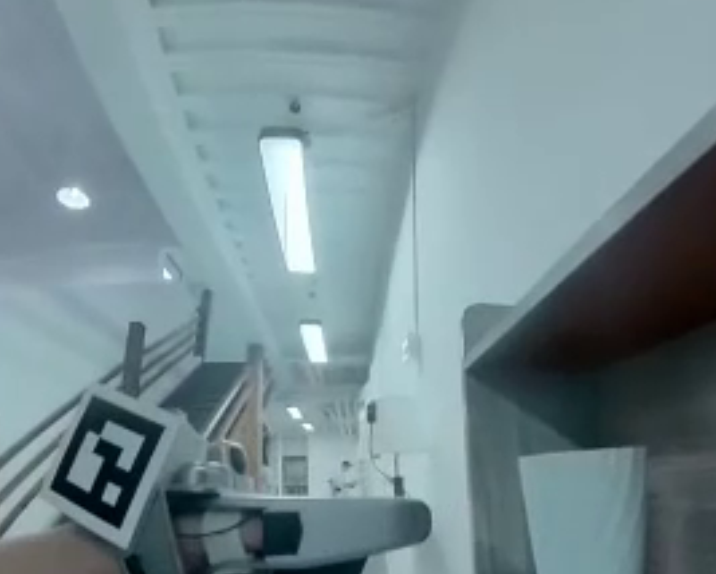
Query: For this image, is the cup near (585, 540) less than 0.1 meters away from the camera?
Result: No
Query: Which is the more faraway one, pixel (272, 301) or pixel (376, 183)?
Result: Pixel (272, 301)
Query: Tell me how far into the scene pixel (320, 111) sits, measured from the camera.
Result: 2.12 meters
